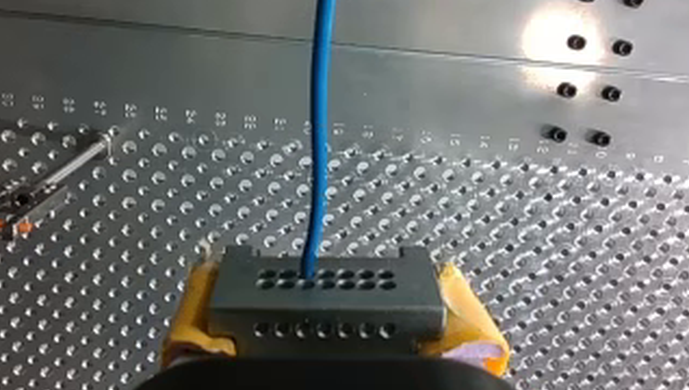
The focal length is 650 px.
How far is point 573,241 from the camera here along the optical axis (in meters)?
0.474

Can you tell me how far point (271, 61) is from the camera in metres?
0.425

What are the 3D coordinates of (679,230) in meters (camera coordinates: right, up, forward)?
(0.237, -0.025, 0.475)

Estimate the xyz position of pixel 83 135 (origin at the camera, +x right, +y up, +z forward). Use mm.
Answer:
(-176, 40, 433)

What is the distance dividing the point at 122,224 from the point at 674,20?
0.392 m

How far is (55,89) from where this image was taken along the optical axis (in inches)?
16.66

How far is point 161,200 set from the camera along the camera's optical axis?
0.452 m

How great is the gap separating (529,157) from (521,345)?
0.146 metres

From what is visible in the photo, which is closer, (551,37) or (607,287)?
(551,37)

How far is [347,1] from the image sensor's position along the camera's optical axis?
416mm

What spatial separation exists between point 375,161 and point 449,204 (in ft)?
0.203

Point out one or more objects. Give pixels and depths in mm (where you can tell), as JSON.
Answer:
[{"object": "blue cable", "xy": [321, 79]}, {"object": "orange-tipped clip", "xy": [18, 202], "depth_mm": 315}, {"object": "connector", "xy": [328, 293]}]

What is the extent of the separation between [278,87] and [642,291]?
0.993ft

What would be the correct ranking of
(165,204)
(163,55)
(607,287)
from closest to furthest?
(163,55)
(165,204)
(607,287)

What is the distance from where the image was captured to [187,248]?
46.1 cm

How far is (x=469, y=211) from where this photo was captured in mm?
463

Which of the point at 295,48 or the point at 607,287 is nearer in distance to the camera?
the point at 295,48

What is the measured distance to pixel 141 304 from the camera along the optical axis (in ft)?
1.549
